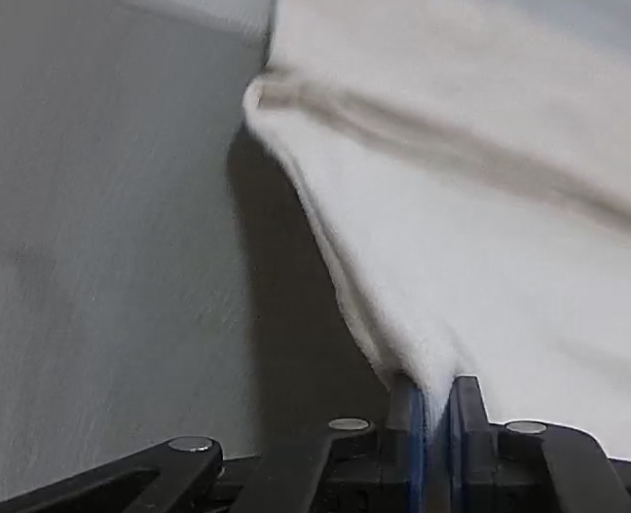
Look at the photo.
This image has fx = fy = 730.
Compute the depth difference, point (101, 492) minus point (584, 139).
-0.370 metres
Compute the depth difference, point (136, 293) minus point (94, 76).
-0.064 metres
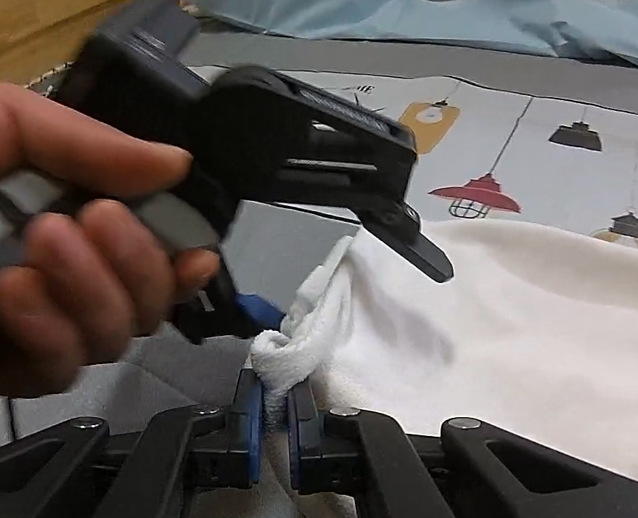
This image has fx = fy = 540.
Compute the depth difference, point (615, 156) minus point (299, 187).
0.272 metres
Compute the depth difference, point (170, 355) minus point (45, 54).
-0.639 metres
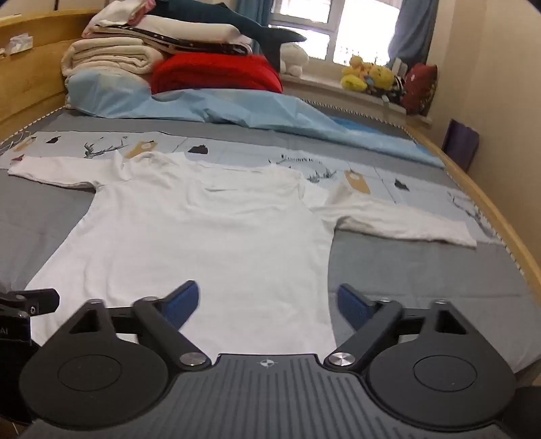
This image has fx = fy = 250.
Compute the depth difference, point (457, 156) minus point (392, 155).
0.216 metres
